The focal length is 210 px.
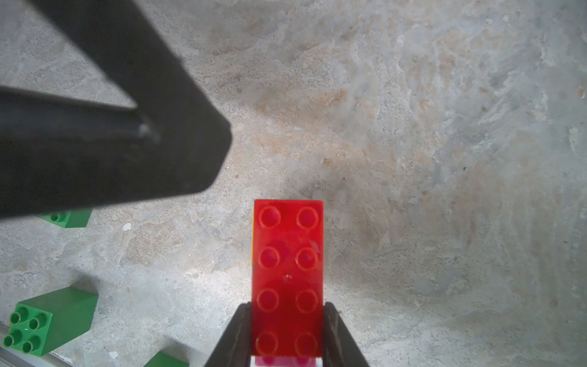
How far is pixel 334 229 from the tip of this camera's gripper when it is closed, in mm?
109

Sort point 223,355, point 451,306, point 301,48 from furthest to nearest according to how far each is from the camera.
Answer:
point 301,48 → point 451,306 → point 223,355

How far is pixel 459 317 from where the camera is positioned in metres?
0.180

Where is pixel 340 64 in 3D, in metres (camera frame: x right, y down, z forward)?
(0.056, -0.121, 0.208)

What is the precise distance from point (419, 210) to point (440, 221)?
0.021 metres

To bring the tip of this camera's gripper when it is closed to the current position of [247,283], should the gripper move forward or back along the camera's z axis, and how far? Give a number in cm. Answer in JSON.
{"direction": "forward", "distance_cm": 9.7}

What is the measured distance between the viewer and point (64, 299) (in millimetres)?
183

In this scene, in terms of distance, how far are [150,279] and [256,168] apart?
0.142 meters

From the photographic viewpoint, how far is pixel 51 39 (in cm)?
22.9

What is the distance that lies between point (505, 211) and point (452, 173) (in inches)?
2.18

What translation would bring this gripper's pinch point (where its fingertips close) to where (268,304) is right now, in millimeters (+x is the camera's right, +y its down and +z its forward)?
(-7, -8, -10)

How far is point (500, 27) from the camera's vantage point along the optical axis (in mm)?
203

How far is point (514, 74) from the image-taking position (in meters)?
0.198

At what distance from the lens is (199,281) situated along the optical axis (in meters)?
0.195

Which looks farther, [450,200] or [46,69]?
[46,69]

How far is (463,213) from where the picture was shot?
0.189 metres

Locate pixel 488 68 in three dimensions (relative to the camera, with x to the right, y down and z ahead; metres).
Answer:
(0.197, -0.113, 0.200)

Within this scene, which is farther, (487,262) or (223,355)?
(487,262)

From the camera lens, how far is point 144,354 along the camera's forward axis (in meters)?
0.192

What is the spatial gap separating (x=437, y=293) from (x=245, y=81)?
26.0 cm

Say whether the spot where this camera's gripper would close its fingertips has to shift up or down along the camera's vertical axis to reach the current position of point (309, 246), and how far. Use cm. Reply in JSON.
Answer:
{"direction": "up", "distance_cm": 3.0}

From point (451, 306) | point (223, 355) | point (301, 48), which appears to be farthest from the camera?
point (301, 48)

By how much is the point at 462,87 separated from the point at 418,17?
0.079 metres

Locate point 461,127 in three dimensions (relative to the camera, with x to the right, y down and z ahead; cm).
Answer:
(16.7, -5.8, 19.6)

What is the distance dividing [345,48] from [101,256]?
310 mm

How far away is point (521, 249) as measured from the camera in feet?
0.600

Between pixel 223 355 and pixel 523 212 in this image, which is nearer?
pixel 223 355
